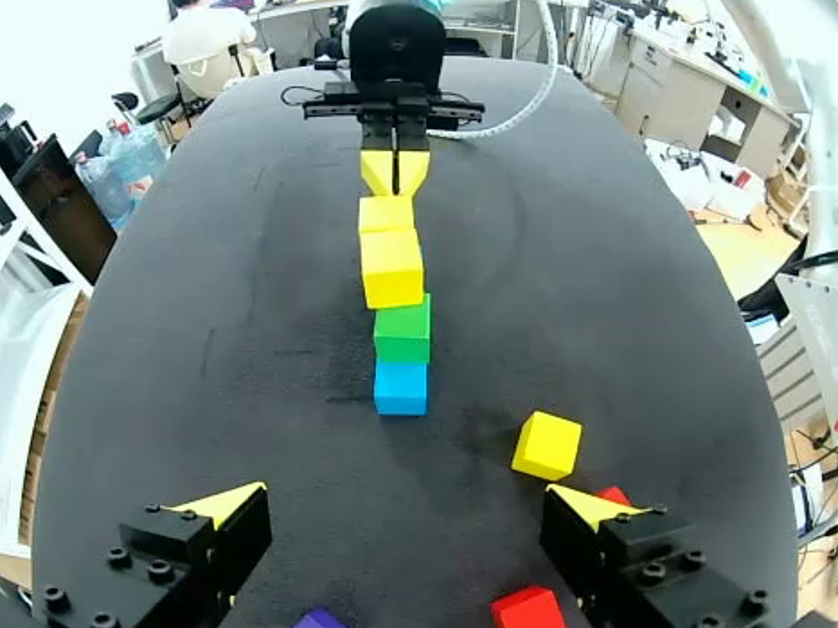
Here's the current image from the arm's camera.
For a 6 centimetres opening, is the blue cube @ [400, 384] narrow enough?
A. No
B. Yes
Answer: B.
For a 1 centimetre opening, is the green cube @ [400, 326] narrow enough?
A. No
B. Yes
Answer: A.
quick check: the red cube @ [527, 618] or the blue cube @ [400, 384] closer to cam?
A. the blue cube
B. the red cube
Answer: B.
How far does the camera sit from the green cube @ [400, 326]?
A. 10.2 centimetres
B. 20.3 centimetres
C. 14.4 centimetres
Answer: B.
